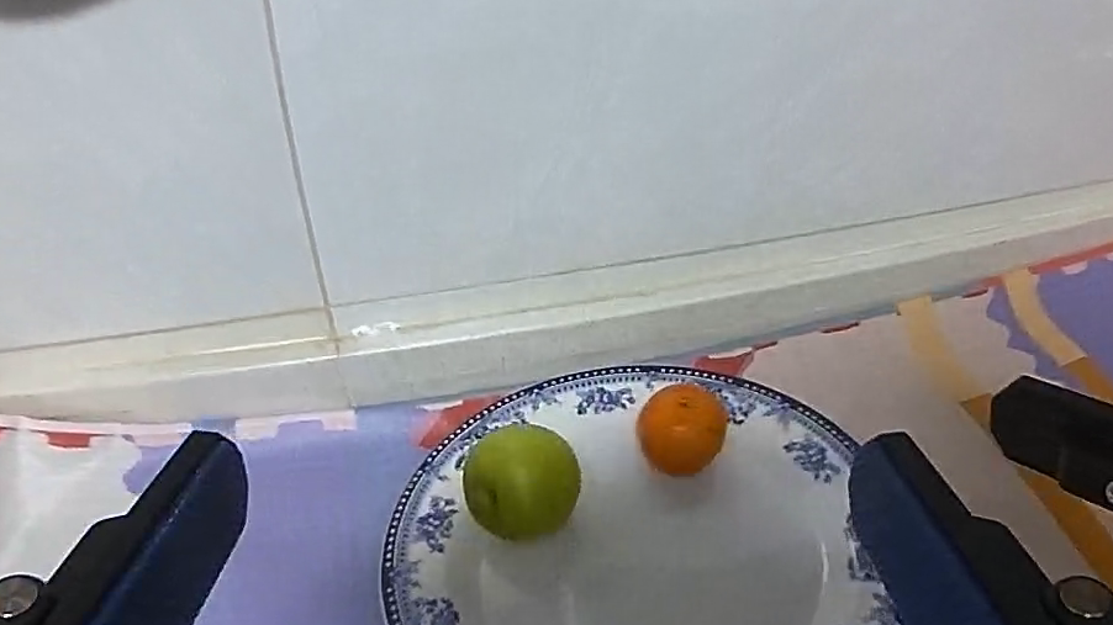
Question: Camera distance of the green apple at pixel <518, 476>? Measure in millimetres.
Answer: 288 millimetres

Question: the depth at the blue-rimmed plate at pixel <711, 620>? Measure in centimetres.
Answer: 26.4 centimetres

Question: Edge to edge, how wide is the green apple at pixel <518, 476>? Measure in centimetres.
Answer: 4.8 centimetres

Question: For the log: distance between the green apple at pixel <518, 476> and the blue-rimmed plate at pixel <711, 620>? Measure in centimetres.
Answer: 9.7 centimetres

